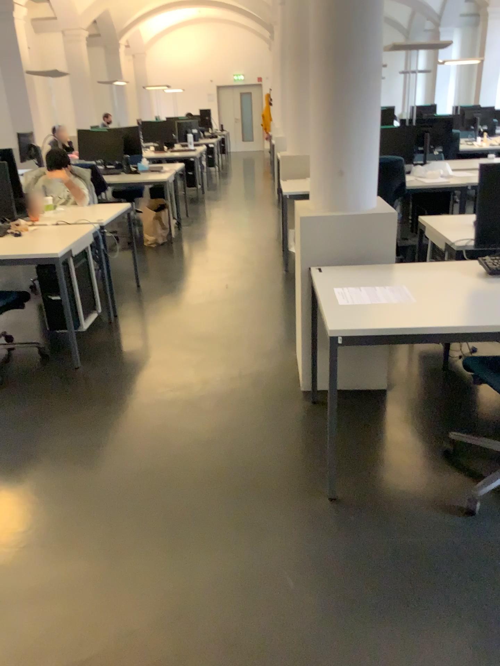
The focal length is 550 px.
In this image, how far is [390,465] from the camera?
2.38m

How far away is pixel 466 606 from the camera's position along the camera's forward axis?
171cm

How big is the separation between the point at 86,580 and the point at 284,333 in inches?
89.3

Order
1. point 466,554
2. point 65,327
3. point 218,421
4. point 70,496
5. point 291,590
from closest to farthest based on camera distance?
1. point 291,590
2. point 466,554
3. point 70,496
4. point 218,421
5. point 65,327

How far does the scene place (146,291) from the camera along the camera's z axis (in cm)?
483

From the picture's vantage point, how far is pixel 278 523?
209 centimetres

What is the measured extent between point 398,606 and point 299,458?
0.85 meters

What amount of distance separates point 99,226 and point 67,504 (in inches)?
85.3

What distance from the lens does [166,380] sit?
10.6 ft

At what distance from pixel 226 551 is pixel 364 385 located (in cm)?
128

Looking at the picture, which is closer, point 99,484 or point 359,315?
point 359,315

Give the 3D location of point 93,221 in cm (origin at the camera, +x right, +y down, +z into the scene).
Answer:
(-108, -73, 384)

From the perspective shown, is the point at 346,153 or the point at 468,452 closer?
the point at 468,452

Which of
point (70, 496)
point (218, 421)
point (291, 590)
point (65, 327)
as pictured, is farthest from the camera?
point (65, 327)

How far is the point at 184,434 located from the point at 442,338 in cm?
135

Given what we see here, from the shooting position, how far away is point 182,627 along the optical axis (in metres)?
1.68

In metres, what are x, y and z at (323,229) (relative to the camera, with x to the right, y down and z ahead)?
(0.36, -0.47, 2.71)

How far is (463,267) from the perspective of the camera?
251cm

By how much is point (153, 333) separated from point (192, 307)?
57 centimetres

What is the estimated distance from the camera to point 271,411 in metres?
2.87

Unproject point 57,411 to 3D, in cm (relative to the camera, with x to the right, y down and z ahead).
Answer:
(-102, 46, 296)

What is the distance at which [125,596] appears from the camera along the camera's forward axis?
1801 mm
